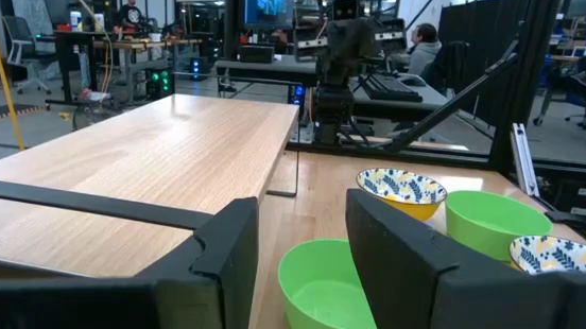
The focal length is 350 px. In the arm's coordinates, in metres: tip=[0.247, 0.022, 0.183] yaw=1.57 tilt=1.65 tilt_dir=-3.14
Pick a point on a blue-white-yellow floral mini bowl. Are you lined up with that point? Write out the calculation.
Blue-white-yellow floral mini bowl: pixel (541, 254)
Going straight down, the gripper lands at: (287, 324)
Gap right in the image ≈ 0.297 m
Gap up in the image ≈ 0.225 m
Image right, in the arm's axes = (cos(yaw), sin(yaw)) = (cos(1.57), sin(1.57)) = (0.001, 1.000)
Image up, in the arm's axes = (-sin(yaw), cos(yaw)) = (-1.000, 0.001)
Move = gap right * image right + gap up * image up = 0.297 * (0.001, 1.000) + 0.225 * (-1.000, 0.001) = (-0.225, 0.297) m
New position = tip + move = (0.247, 0.022) + (-0.225, 0.297) = (0.022, 0.319) m
Length of the move = sqrt((-0.225)^2 + 0.297^2) = 0.373 m
Lined up (within 0.02 m)? 0.373 >= 0.02, so no
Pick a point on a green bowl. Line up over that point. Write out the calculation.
Green bowl: pixel (478, 226)
Going straight down, the gripper lands at: (287, 324)
Gap right in the image ≈ 0.256 m
Gap up in the image ≈ 0.275 m
Image right, in the arm's axes = (cos(yaw), sin(yaw)) = (cos(1.57), sin(1.57)) = (0.001, 1.000)
Image up, in the arm's axes = (-sin(yaw), cos(yaw)) = (-1.000, 0.001)
Move = gap right * image right + gap up * image up = 0.256 * (0.001, 1.000) + 0.275 * (-1.000, 0.001) = (-0.275, 0.256) m
New position = tip + move = (0.247, 0.022) + (-0.275, 0.256) = (-0.028, 0.278) m
Length of the move = sqrt((-0.275)^2 + 0.256^2) = 0.376 m
Lined up before the move (within 0.02 m)? 0.376 >= 0.02, so no
